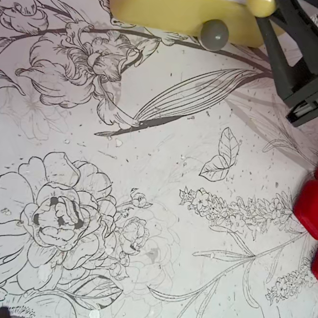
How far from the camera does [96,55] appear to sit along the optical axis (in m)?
0.308

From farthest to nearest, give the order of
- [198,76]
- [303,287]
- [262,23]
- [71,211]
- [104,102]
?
[303,287], [198,76], [104,102], [71,211], [262,23]

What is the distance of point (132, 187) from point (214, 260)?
0.385 ft

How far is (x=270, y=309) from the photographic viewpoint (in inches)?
14.67

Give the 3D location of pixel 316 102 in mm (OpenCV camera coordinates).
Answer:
(125, -42, 253)

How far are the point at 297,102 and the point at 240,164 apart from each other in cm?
11.9

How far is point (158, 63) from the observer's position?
33.6 centimetres

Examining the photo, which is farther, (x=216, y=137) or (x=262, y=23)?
(x=216, y=137)

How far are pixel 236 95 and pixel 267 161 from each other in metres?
0.084

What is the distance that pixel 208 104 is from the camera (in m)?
0.360

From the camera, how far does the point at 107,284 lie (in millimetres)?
294

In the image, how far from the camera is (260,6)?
0.821 feet

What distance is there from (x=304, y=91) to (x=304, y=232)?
217 millimetres

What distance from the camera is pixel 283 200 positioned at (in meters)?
0.397

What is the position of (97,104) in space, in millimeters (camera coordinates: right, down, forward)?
(-58, -48, 304)

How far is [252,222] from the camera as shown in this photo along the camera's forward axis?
372mm

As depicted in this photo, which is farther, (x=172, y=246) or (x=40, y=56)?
(x=172, y=246)

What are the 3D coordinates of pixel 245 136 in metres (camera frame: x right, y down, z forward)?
(0.101, -0.026, 0.379)

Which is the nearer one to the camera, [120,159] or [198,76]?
[120,159]

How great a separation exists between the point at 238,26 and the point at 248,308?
0.284 meters

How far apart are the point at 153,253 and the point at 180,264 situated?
0.107ft

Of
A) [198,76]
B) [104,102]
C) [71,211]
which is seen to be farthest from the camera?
[198,76]

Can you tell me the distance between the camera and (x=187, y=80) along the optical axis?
13.77 inches
